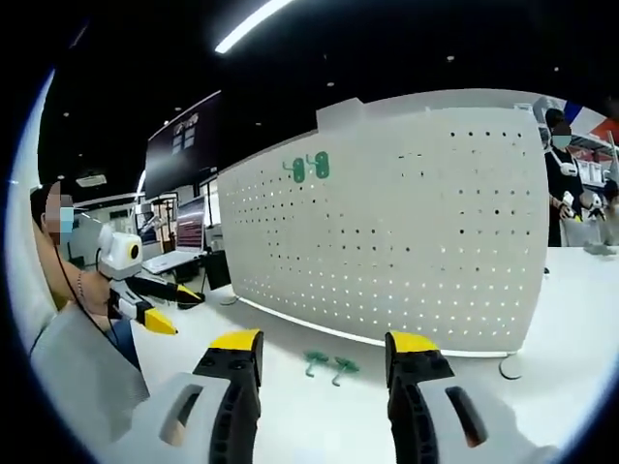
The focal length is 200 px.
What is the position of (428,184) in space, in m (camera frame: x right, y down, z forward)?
(0.155, -0.064, 0.231)

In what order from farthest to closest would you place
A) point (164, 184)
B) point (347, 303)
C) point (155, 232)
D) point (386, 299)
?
point (155, 232)
point (164, 184)
point (347, 303)
point (386, 299)

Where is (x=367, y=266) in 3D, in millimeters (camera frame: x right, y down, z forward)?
(90, 54, 306)

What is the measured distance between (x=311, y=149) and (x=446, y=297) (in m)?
0.32

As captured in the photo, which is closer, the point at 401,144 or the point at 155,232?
the point at 401,144

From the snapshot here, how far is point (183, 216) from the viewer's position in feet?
2.96

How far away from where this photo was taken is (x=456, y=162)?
0.20 meters

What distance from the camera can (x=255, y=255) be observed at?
18.87 inches

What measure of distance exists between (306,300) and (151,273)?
0.61 meters

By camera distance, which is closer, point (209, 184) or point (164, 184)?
point (164, 184)

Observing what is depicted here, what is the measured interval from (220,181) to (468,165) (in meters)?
0.58

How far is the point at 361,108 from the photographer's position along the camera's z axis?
2566 mm

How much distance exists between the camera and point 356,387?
22.0 cm

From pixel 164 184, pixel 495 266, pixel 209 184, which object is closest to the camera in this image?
pixel 495 266

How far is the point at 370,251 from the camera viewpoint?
0.980ft

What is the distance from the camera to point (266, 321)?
442mm

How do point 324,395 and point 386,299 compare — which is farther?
point 386,299

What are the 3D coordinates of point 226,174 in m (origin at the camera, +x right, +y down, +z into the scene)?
(-0.229, -0.157, 0.514)

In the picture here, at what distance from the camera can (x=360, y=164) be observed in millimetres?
286

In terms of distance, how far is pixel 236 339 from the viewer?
0.09m

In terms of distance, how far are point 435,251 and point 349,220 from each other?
13.8cm

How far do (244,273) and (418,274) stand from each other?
42.8 cm

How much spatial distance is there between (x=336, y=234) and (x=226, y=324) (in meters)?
0.34
